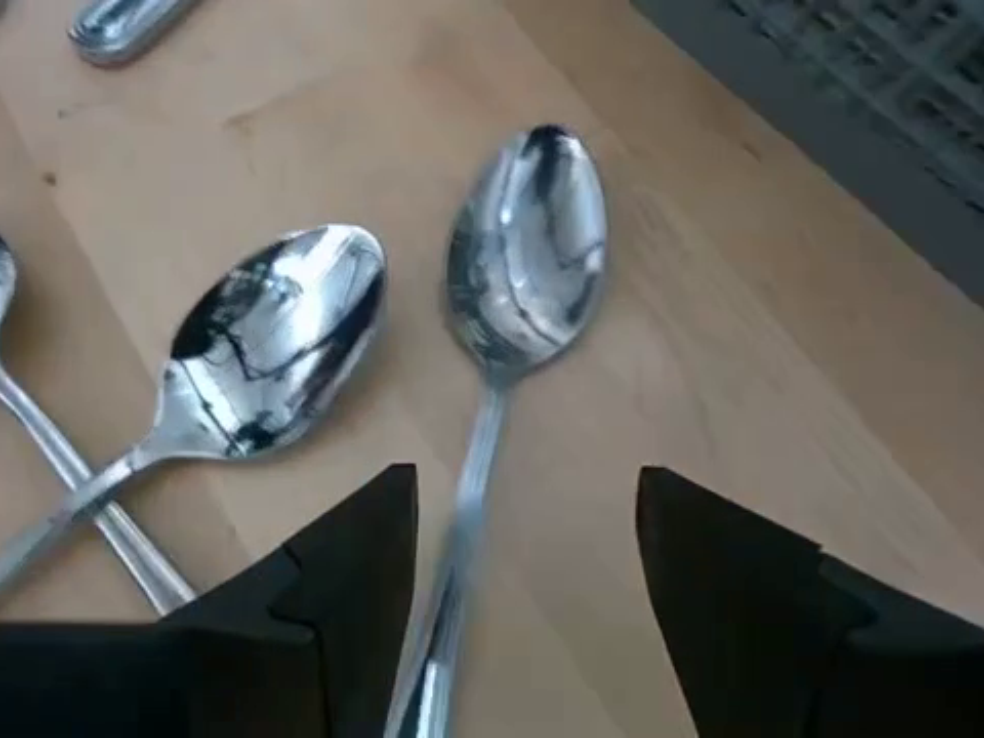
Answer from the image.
- Give the along-axis distance from the fingertip plane to the basket @ 958,134. In centimetres, please. Just the number.
= 7.6
- Which side would I find the basket @ 958,134 on relative to my fingers, left or right?
= right
- Teleop check: in the wrist view, should I jog up or down to line up with the basket @ 958,134, and how far (centimetres)?
= up by 5.4
